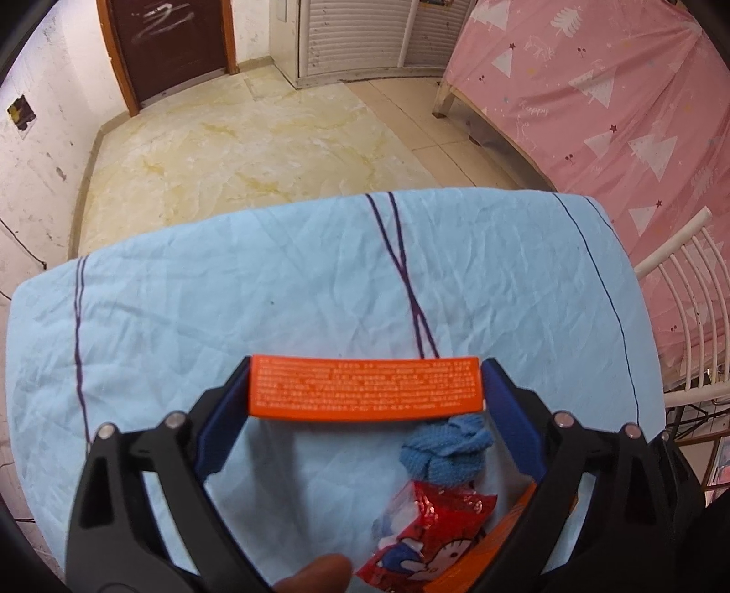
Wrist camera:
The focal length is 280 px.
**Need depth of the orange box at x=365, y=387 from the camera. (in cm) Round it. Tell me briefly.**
Its depth is about 10 cm.

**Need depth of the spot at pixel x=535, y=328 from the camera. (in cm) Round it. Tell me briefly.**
Its depth is about 14 cm.

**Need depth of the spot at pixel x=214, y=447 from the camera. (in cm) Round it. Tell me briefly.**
Its depth is about 7 cm.

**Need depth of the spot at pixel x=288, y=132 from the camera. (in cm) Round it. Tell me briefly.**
Its depth is about 124 cm.

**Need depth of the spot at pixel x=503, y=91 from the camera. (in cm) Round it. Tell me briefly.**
Its depth is about 100 cm.

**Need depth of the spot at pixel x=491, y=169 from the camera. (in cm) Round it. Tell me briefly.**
Its depth is about 134 cm.

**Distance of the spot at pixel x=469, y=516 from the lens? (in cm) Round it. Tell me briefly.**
The depth is 8 cm.

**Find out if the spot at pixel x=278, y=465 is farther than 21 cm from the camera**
no

